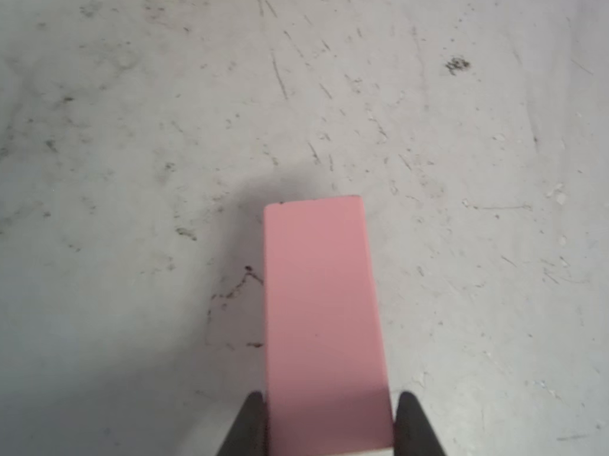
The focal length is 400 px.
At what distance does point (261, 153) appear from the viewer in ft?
0.481

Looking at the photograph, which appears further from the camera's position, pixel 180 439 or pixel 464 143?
pixel 464 143

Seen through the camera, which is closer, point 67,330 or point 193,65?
point 67,330

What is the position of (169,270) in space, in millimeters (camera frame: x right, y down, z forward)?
(-42, 12, 132)

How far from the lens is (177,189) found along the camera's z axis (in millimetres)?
139

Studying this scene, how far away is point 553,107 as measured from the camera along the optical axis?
6.97 inches

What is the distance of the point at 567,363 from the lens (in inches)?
5.84

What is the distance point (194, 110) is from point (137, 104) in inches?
0.74

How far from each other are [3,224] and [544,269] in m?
0.190

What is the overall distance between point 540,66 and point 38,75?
0.696 ft

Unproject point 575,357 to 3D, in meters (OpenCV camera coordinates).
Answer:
(0.104, 0.046, 0.149)

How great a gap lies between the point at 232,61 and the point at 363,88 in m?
0.054

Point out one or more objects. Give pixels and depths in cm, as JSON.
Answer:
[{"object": "tabletop", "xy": [575, 150], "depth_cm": 17.4}, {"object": "pink slab", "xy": [321, 321], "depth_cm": 10.0}]

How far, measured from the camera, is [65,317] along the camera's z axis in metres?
0.125

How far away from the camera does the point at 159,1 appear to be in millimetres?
154

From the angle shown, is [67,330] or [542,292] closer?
[67,330]

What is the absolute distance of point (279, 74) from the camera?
156mm

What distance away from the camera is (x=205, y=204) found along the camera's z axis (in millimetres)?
139
